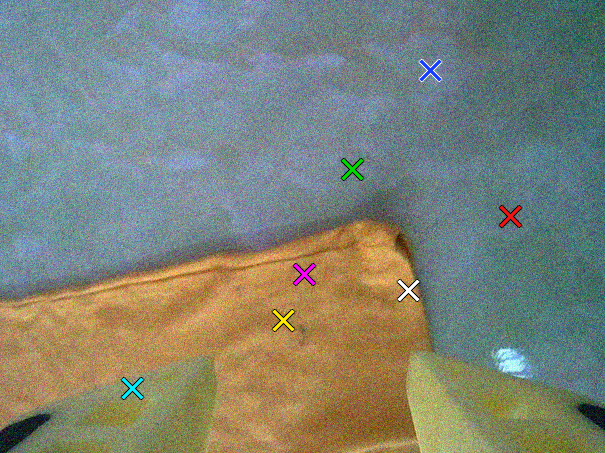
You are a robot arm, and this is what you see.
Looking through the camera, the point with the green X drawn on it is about 0.147 m away.
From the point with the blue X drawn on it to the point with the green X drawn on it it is 0.046 m.
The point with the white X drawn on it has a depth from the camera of 0.152 m.
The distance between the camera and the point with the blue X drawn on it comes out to 0.133 m.
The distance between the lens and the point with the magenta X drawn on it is 0.161 m.
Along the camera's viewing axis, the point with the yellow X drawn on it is 0.169 m out.
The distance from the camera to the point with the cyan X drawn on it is 0.073 m.
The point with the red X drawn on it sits 0.140 m from the camera.
